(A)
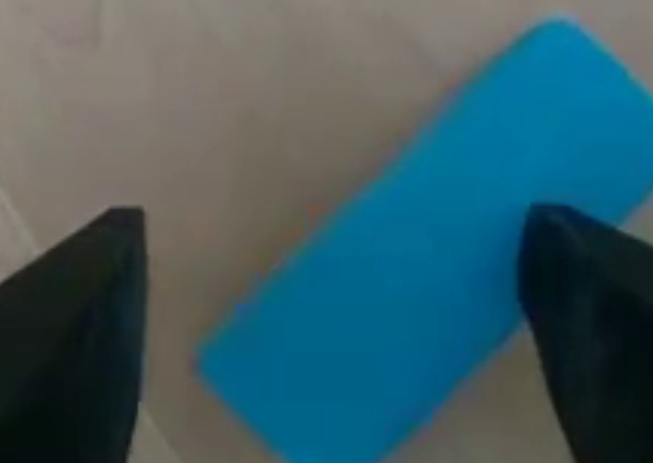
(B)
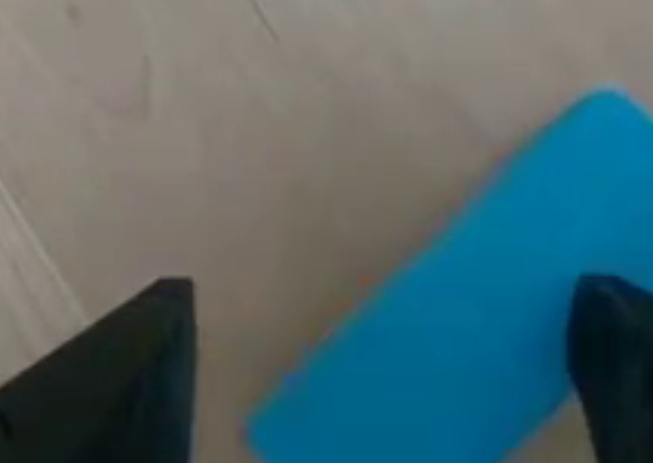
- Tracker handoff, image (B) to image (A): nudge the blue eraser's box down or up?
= up
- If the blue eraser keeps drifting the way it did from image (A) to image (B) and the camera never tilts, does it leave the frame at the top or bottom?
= bottom
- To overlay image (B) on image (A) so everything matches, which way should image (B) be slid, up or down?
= up
